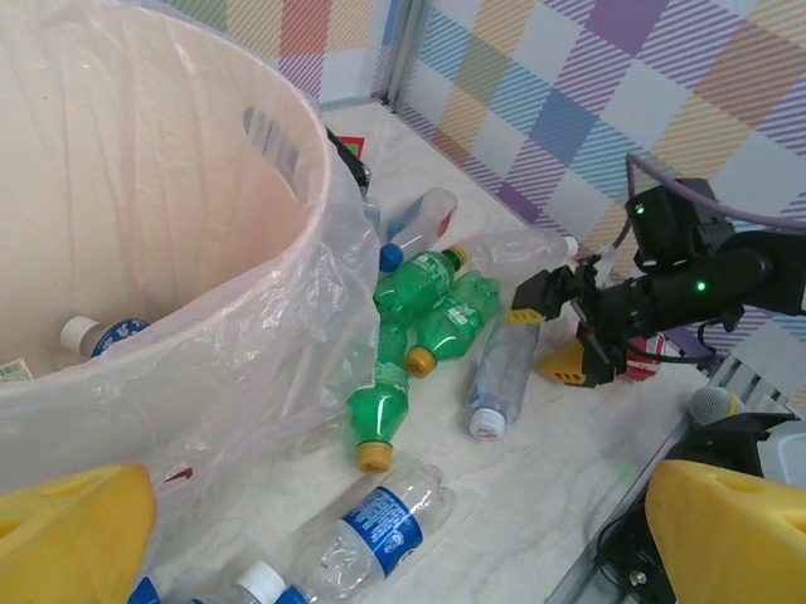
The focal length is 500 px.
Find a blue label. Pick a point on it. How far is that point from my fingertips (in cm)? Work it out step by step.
Where the fingertips would meet: pixel (400, 490), depth ≈ 9.3 cm
Blue label: pixel (375, 526), depth ≈ 36.5 cm
Forward = object depth - fingertip depth = 36.5 - 9.3 = 27.2 cm
Right of the fingertips ≈ -1.6 cm
Down from the fingertips ≈ 13.0 cm
Total distance = √(forward² + right² + down²) = √(27.2² + (-1.6)² + 13.0²) = 30.2 cm
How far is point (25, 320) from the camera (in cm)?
39.1
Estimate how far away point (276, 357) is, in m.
0.185
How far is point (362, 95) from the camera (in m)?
0.932
